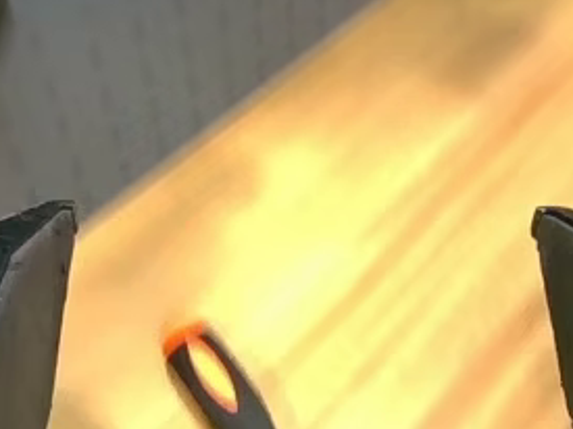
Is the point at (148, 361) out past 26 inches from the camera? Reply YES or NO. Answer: NO.
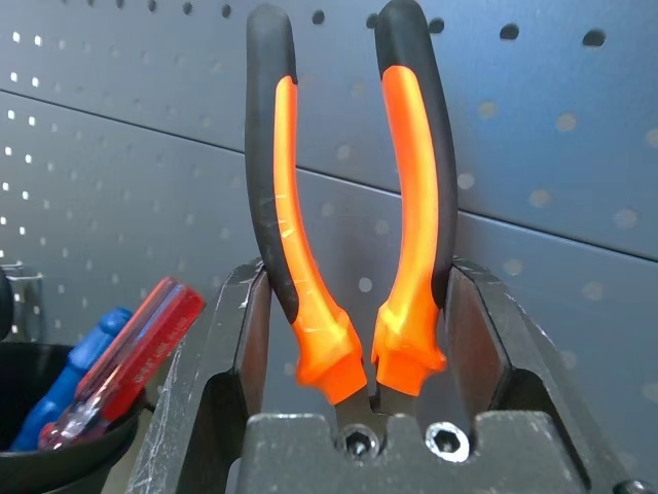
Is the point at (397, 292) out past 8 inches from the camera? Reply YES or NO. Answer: NO.
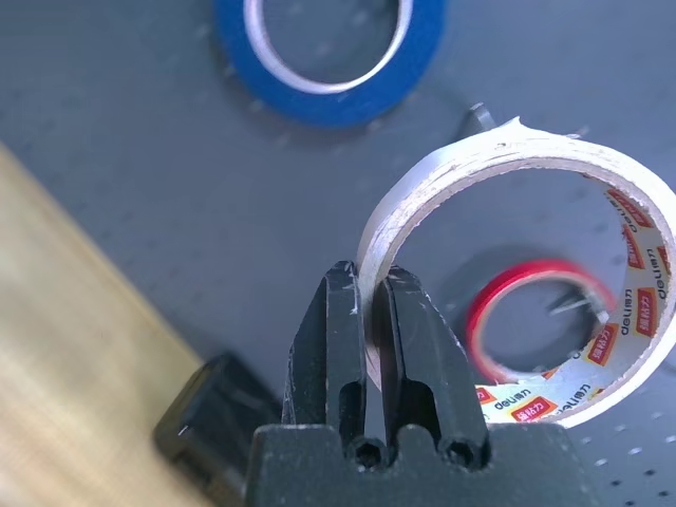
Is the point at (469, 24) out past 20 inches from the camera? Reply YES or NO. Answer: NO.
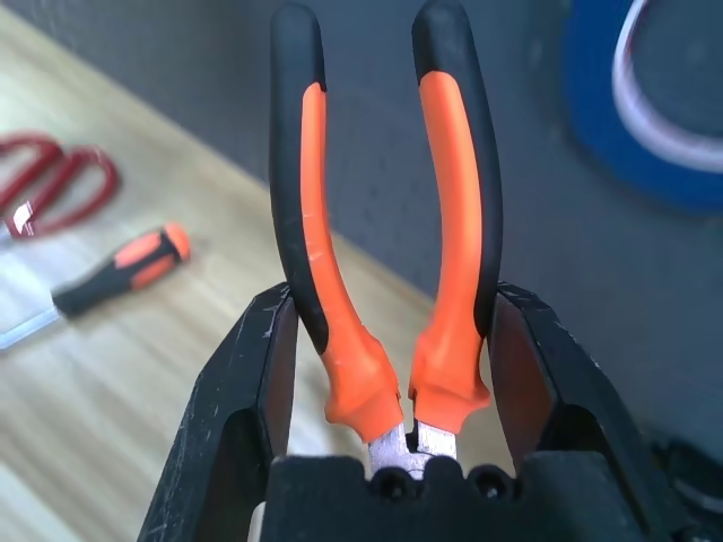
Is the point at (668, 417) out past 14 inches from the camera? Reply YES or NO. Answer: NO.
